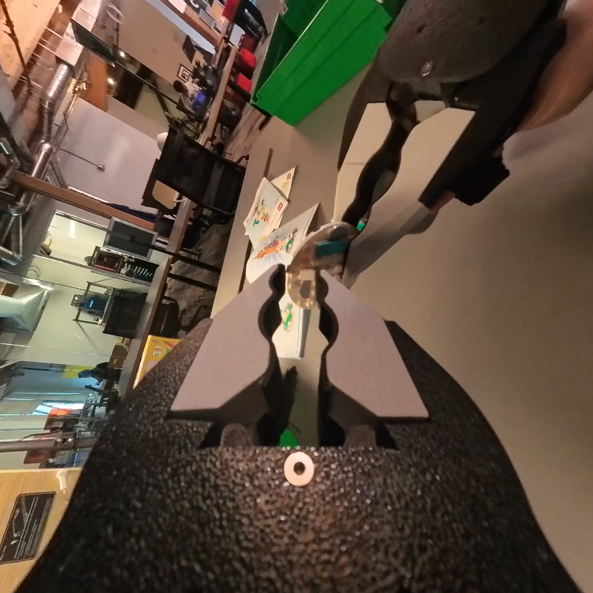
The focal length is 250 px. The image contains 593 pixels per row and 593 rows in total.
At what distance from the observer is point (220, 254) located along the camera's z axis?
345.4 centimetres

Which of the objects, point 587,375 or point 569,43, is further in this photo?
point 587,375

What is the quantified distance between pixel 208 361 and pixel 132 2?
804.9 cm

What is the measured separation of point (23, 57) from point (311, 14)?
6.00 metres

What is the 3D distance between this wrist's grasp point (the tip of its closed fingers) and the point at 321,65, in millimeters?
444

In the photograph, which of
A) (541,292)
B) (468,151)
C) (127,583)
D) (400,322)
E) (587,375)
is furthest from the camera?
(400,322)

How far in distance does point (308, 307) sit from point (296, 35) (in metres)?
0.70

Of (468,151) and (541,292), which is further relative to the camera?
(541,292)

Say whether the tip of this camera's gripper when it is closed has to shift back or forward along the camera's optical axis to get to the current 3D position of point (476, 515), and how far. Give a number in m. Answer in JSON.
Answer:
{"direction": "back", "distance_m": 0.108}

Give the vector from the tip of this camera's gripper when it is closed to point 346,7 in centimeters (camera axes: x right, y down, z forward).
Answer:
(6.4, -35.7, 16.9)

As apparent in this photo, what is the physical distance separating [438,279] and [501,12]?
0.16m

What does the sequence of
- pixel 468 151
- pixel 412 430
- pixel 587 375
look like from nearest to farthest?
pixel 412 430
pixel 468 151
pixel 587 375

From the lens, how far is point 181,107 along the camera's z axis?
403.8 cm

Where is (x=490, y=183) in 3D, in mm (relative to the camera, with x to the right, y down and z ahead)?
(102, -60, 131)

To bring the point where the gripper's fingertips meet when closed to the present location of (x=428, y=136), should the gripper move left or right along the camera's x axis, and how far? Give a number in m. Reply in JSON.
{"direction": "right", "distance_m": 0.065}

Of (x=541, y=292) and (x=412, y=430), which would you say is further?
(x=541, y=292)

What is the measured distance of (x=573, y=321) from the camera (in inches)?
5.72

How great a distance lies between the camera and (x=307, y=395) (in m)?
0.30

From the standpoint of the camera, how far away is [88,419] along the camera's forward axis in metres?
4.80

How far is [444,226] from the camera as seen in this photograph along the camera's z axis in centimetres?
22.3

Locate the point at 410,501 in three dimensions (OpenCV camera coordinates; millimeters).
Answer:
(21, 37, 45)

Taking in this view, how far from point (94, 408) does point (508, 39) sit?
6827 mm

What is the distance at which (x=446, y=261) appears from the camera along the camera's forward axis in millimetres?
213

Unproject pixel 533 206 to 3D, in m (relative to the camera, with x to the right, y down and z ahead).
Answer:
(0.166, -0.063, 0.175)

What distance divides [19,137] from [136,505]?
5551 mm

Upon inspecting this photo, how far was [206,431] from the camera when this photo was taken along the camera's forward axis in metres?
0.06

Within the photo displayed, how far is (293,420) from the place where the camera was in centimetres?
30.9
